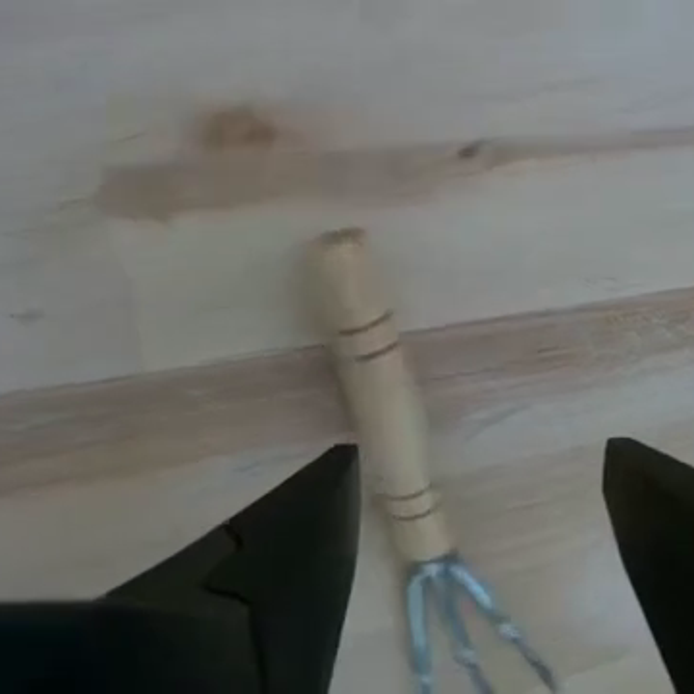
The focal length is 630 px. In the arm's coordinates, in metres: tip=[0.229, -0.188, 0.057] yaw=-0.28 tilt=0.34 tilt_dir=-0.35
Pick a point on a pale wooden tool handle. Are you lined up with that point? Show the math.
Pale wooden tool handle: pixel (378, 384)
Spot straight below the gripper: (371, 334)
Gap right in the image ~ 0.001 m
Gap up in the image ~ -0.014 m
Image right, in the arm's axes = (cos(yaw), sin(yaw)) = (cos(-0.28), sin(-0.28)) = (0.961, -0.276)
Image up, in the arm's axes = (-sin(yaw), cos(yaw)) = (0.276, 0.961)
Move = gap right * image right + gap up * image up = 0.001 * (0.961, -0.276) + (-0.014) * (0.276, 0.961) = (-0.003, -0.014) m
New position = tip + move = (0.229, -0.188) + (-0.003, -0.014) = (0.226, -0.202) m
Distance to move = sqrt((-0.003)**2 + (-0.014)**2) = 0.014 m
Lined up (within 0.02 m)? 0.014 < 0.02, so yes
